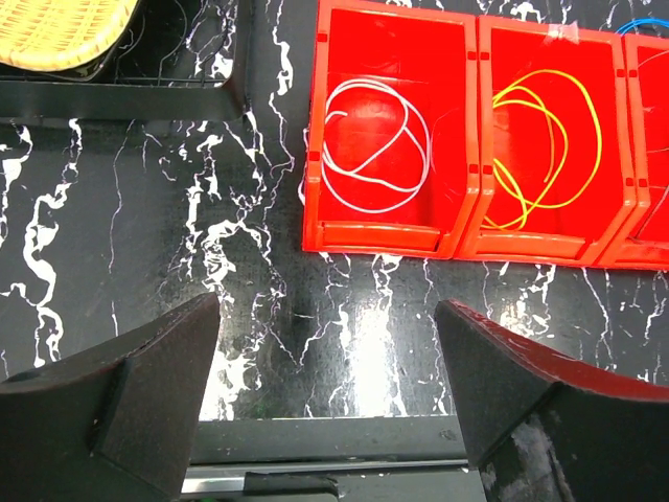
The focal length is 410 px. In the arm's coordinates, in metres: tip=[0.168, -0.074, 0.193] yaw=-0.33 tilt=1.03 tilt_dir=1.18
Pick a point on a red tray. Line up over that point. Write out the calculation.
Red tray: pixel (419, 51)
Going straight down, the gripper lands at: (307, 315)
Error right in the image ~ 0.083 m
Error up in the image ~ 0.211 m
Image right, in the arm's axes = (cos(yaw), sin(yaw)) = (cos(-0.33), sin(-0.33)) = (0.946, -0.324)
Image up, in the arm's axes = (-sin(yaw), cos(yaw)) = (0.324, 0.946)
Move = error right * image right + error up * image up = 0.083 * (0.946, -0.324) + 0.211 * (0.324, 0.946) = (0.147, 0.173) m
Target = tip + move = (0.168, -0.074) + (0.147, 0.173) = (0.315, 0.099) m
Length of the move = sqrt(0.147**2 + 0.173**2) = 0.227 m
Already lined up (within 0.02 m)? 0.227 >= 0.02, so no
